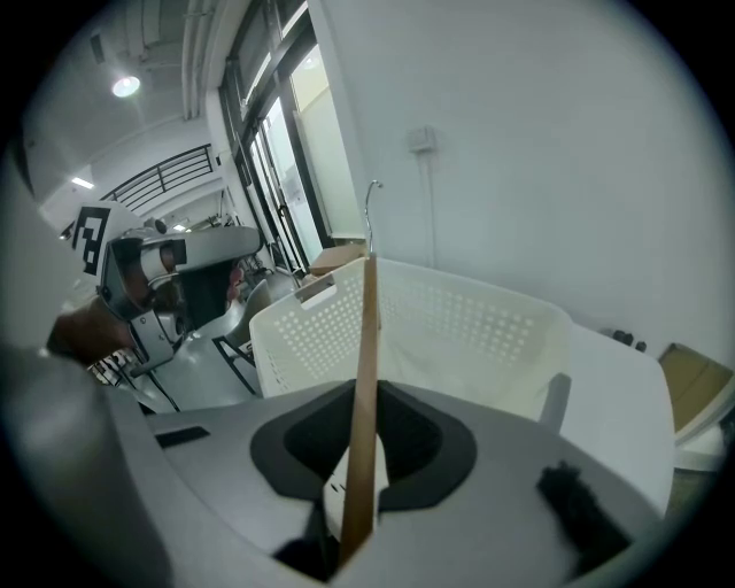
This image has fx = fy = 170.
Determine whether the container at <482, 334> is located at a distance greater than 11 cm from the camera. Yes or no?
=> yes
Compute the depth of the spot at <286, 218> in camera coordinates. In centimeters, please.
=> 207.6 cm
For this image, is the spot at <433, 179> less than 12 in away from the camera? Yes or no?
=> no
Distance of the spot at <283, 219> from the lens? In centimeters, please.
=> 216.9 cm
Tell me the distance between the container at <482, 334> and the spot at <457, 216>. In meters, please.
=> 0.484 m
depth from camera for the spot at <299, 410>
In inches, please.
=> 2.6 in
